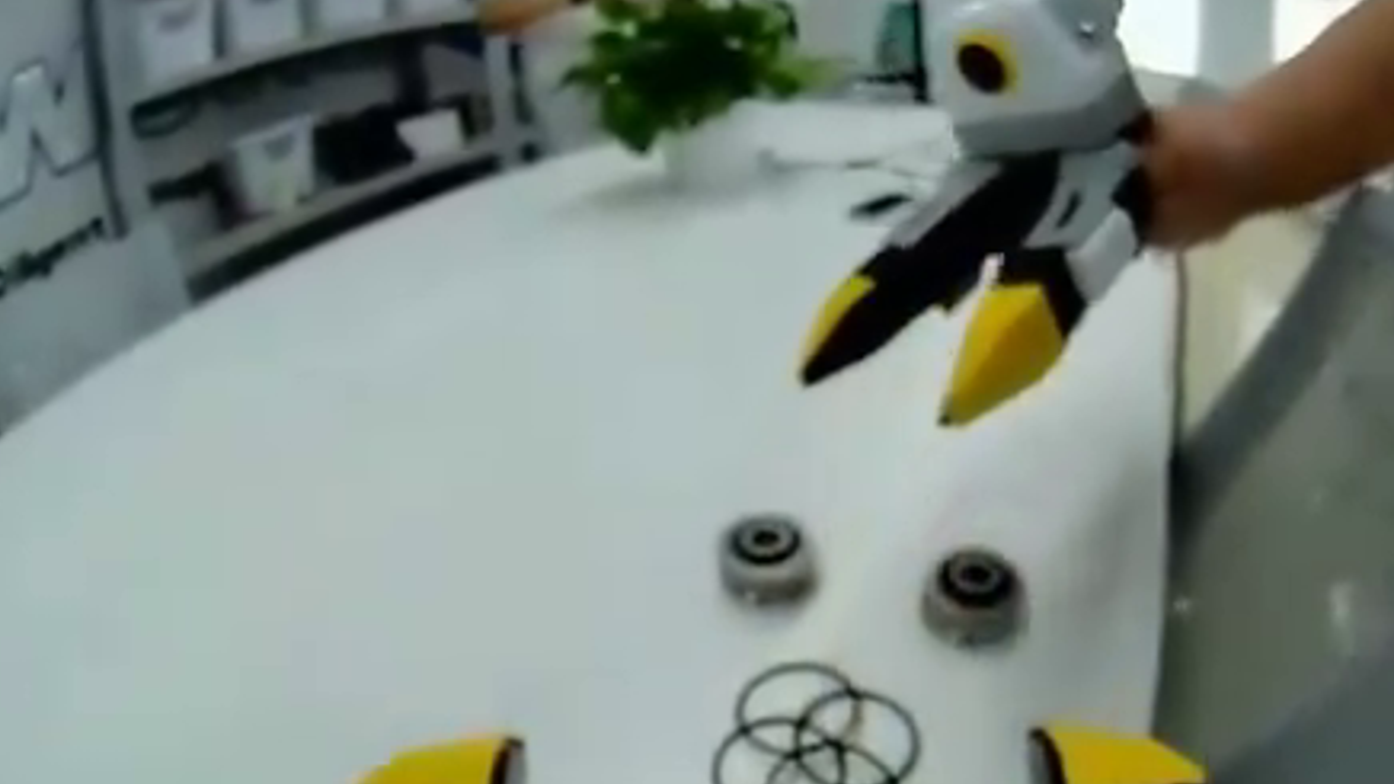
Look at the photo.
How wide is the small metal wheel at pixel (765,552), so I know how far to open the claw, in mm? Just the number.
38

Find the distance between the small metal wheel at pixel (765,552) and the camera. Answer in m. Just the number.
0.273

